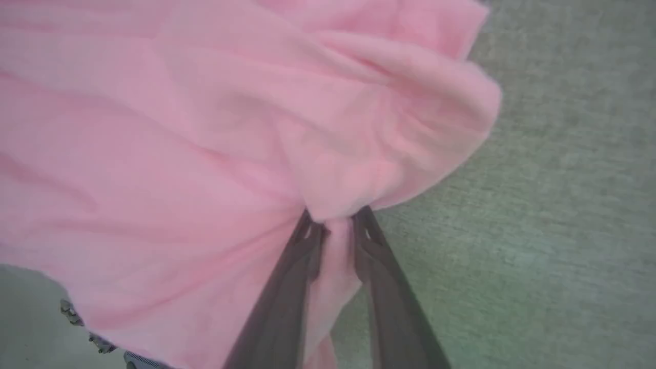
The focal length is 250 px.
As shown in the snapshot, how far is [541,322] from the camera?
0.079m

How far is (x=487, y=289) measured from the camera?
81 mm

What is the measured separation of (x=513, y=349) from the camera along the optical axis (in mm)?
83

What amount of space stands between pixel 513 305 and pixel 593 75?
71mm

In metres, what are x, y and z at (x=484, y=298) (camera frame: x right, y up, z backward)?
(0.053, -0.038, -0.082)

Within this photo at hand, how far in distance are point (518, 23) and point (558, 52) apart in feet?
0.042

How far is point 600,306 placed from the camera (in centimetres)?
7.3

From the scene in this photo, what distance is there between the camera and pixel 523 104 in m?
0.067

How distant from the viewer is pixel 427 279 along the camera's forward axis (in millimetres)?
86

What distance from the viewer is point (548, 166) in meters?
0.068

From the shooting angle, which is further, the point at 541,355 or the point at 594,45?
the point at 541,355

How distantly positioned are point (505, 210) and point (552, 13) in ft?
0.176

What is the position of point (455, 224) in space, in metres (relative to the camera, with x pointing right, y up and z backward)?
(0.042, -0.013, -0.081)

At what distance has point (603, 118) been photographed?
0.205 ft

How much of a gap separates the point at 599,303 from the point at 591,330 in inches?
0.41

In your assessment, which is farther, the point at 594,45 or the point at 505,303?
the point at 505,303
